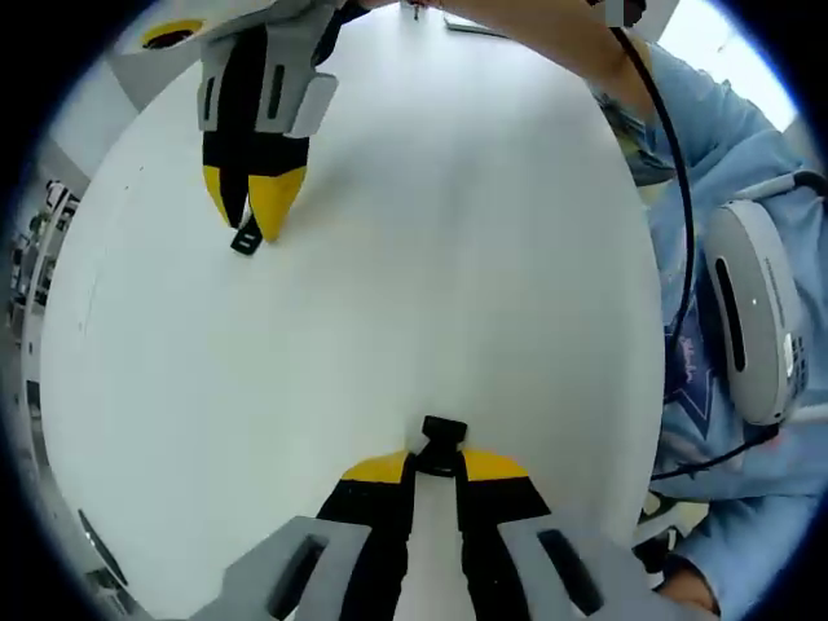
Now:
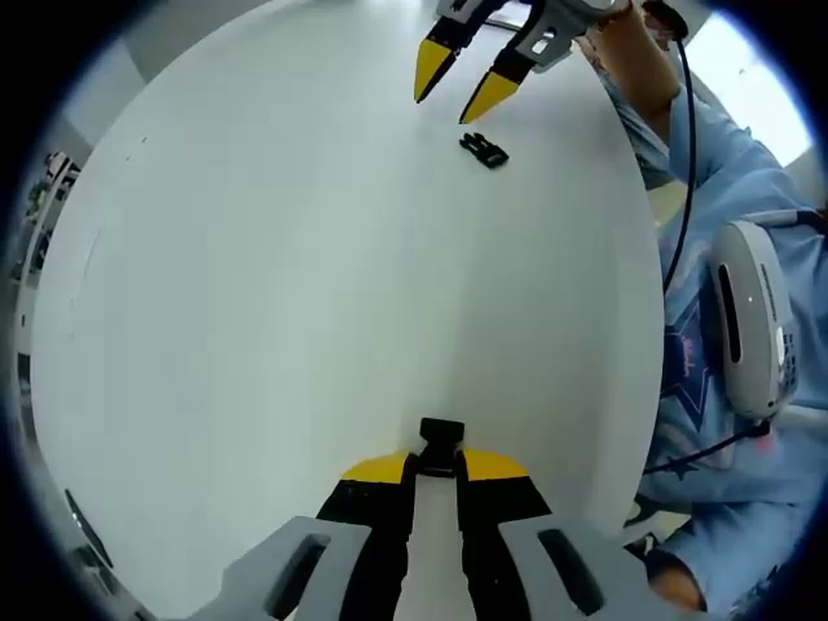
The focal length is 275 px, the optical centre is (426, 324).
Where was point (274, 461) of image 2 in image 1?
[279, 472]
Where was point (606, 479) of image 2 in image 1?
[613, 477]
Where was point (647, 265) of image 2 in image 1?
[643, 256]
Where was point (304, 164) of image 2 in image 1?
hidden
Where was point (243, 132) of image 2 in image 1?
hidden
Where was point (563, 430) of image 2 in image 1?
[564, 430]
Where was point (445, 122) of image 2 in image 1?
[428, 131]
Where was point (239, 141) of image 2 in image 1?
hidden
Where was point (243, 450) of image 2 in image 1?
[249, 463]
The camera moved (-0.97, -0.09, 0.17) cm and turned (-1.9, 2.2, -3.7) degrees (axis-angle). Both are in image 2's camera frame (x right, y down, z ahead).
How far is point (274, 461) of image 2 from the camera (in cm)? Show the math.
Match in image 1: (279, 472)
Lens distortion: too large to triangulate
Estimated depth ~ 11.6 cm
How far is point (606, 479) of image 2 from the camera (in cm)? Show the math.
Match in image 1: (613, 477)
Lens distortion: too large to triangulate
Estimated depth ~ 12.9 cm
